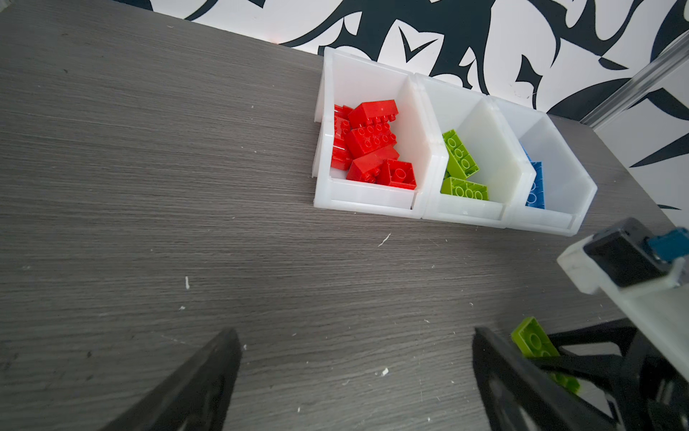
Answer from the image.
Q1. Find the distance between the bins at (372, 196) and the camera.
A: 16.7 cm
B: 11.3 cm
C: 7.7 cm
D: 24.6 cm
A1. D

Q2. Find the distance between the held lego at (533, 341) and the camera.
A: 8.2 cm
B: 23.7 cm
C: 40.5 cm
D: 13.9 cm
A2. B

Q3. Find the distance between the spot at (81, 193) and the camera.
A: 20.5 cm
B: 9.5 cm
A3. A

Q4. Find the distance between the spot at (453, 97) and the camera.
A: 20.7 cm
B: 34.4 cm
A4. B

Q5. Find the distance between the spot at (109, 306) and the camera.
A: 10.7 cm
B: 17.4 cm
C: 6.6 cm
A5. B

Q6. Find the distance between the spot at (430, 263) and the camera.
A: 18.0 cm
B: 27.2 cm
C: 7.8 cm
D: 11.9 cm
A6. B

Q7. What depth would a depth sensor at the camera report for the spot at (452, 37)?
A: 47.8 cm
B: 99.6 cm
A7. A

